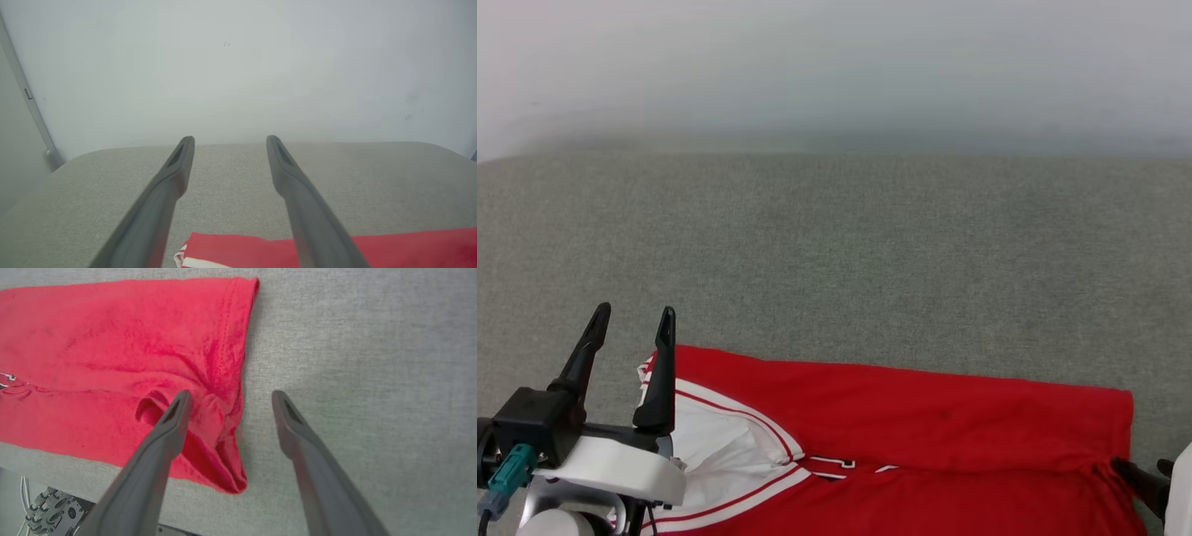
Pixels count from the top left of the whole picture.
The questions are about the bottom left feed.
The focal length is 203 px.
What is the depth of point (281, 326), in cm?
12.9
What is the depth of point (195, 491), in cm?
15.1
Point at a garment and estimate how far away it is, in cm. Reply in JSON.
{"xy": [108, 341], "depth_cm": 15.5}
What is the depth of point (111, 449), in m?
0.170
